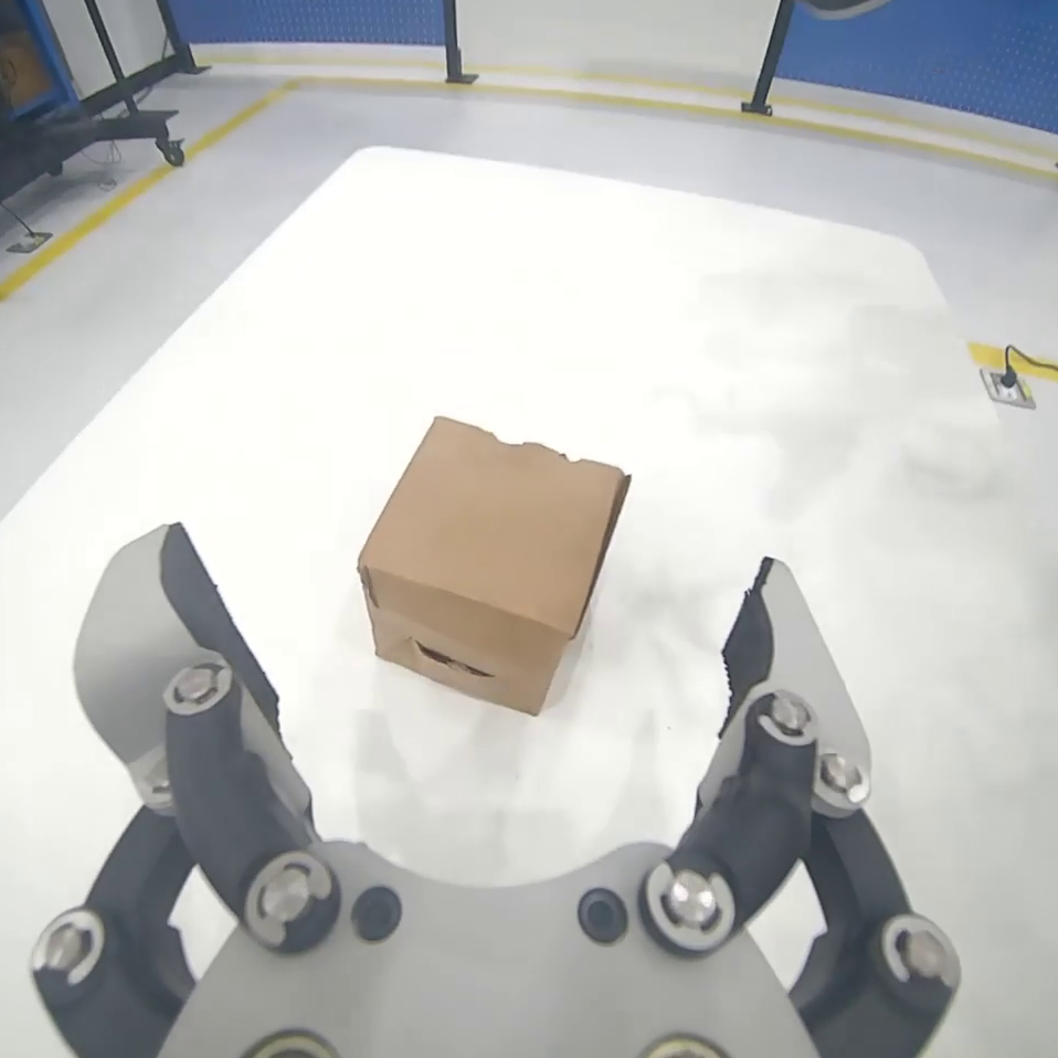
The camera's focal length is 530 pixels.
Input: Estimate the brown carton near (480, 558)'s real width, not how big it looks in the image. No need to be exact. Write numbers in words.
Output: Eight centimetres.
